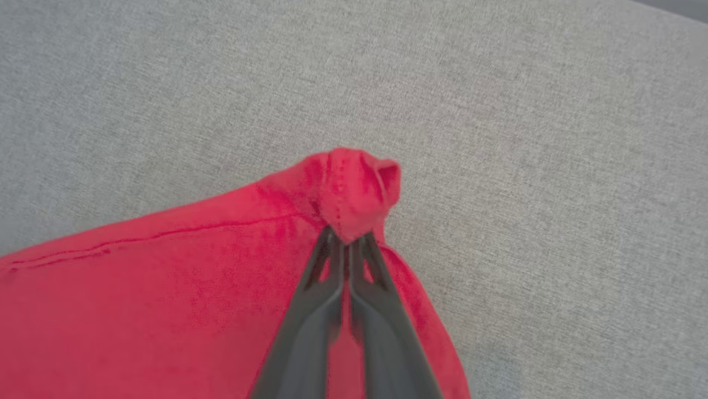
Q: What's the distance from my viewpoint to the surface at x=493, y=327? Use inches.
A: 7.7 in
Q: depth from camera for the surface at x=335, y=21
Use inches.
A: 9.0 in
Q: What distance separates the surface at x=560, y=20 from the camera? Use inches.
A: 9.1 in
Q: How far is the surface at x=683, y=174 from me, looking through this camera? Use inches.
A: 8.1 in
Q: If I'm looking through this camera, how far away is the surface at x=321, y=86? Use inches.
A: 8.7 in
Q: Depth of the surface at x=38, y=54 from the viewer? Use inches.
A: 9.2 in
